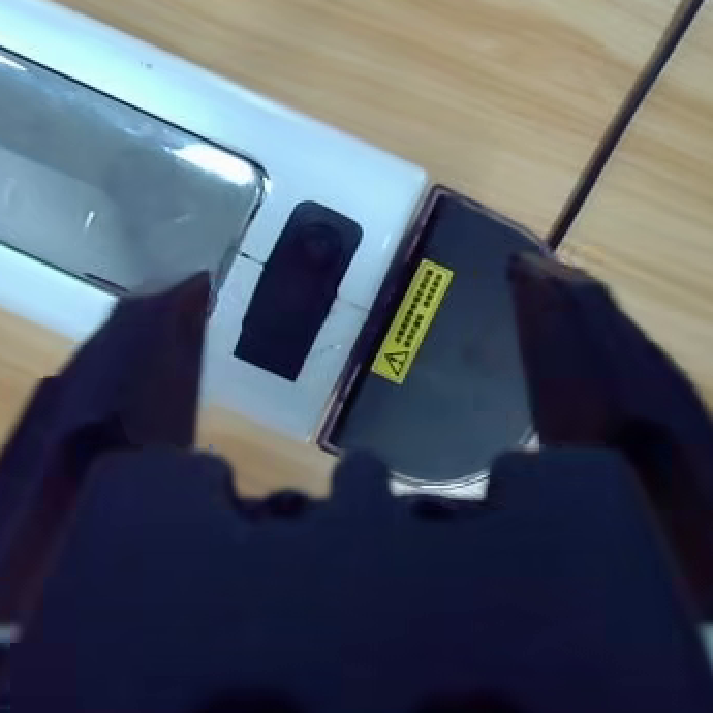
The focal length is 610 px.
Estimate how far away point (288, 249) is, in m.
0.17
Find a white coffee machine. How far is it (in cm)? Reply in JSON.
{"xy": [54, 178], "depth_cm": 16.9}
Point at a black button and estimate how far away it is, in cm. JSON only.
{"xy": [296, 286], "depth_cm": 16.7}
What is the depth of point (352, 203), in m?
0.17
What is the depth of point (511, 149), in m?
0.39
